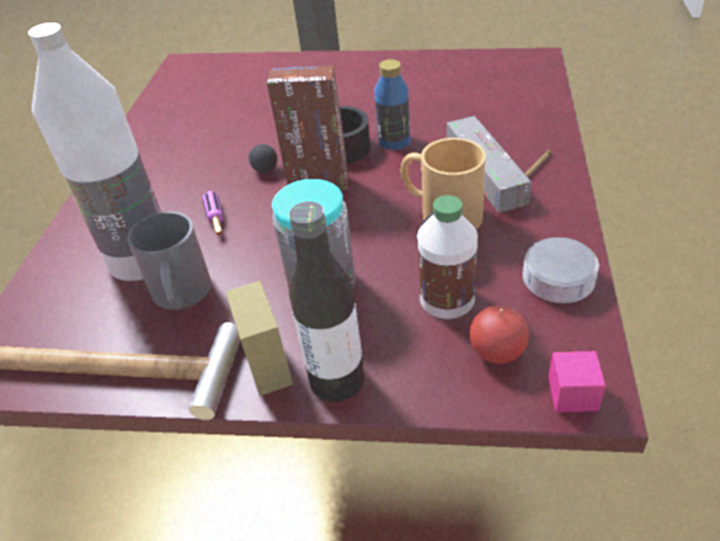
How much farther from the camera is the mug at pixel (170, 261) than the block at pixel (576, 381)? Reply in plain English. The distance from the camera to the mug at pixel (170, 261) exceeds that to the block at pixel (576, 381) by 13.1 centimeters.
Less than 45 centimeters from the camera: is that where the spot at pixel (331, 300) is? no
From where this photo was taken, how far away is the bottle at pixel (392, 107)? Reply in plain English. The photo places the bottle at pixel (392, 107) at a depth of 98.1 centimeters.
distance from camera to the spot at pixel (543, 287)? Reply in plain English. The range from the camera to the spot at pixel (543, 287) is 76.3 centimeters.
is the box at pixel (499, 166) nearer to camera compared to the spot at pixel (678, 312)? yes
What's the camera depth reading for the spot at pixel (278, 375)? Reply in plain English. From the lens, the spot at pixel (278, 375) is about 70.6 centimeters away.
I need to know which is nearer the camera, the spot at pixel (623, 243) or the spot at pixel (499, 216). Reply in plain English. Of the spot at pixel (623, 243) and the spot at pixel (499, 216), the one in front from the camera's view is the spot at pixel (499, 216).
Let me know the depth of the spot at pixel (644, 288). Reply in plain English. The distance from the camera to the spot at pixel (644, 288) is 194.9 centimeters.
